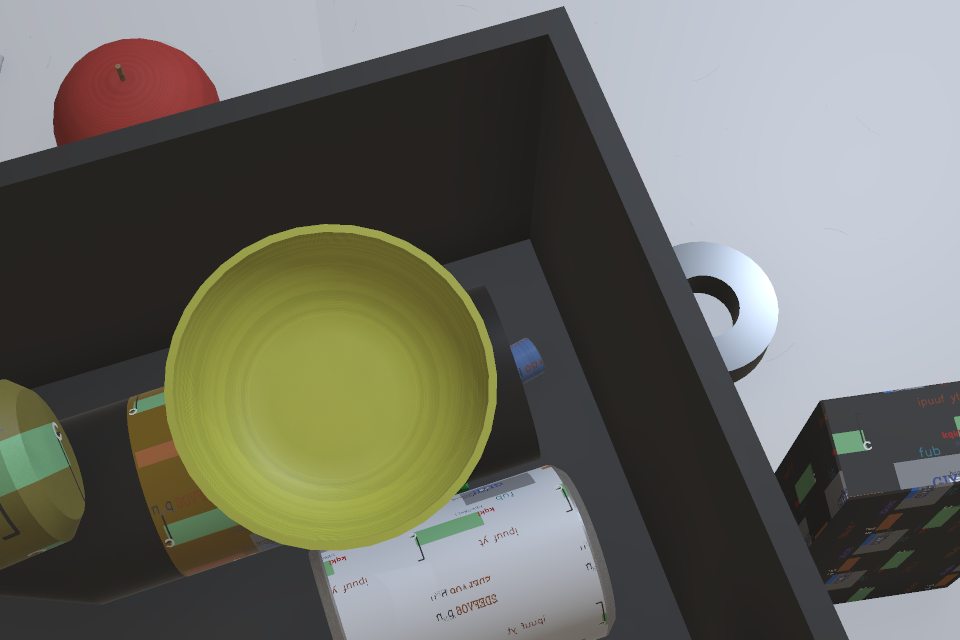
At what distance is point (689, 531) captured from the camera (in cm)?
56.1

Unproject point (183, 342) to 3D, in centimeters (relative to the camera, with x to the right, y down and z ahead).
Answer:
(-10.7, 0.8, 51.5)

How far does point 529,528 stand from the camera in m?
0.56

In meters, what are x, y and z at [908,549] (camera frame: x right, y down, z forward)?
(0.165, 0.088, 0.547)

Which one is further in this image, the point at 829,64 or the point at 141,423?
the point at 829,64

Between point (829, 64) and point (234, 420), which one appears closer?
point (234, 420)

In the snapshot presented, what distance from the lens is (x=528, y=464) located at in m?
0.65

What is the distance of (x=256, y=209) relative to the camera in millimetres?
585

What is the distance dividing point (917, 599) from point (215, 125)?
0.36 m

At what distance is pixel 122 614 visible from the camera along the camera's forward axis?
61.6 centimetres

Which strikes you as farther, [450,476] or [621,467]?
[621,467]

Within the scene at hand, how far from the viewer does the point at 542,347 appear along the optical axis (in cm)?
67.1

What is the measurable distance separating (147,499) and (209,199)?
120mm

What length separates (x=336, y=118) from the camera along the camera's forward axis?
54.6cm

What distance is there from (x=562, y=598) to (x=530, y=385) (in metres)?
0.13

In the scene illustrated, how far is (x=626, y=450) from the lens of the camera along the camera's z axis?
0.63 metres

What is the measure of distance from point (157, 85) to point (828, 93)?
1.110 feet
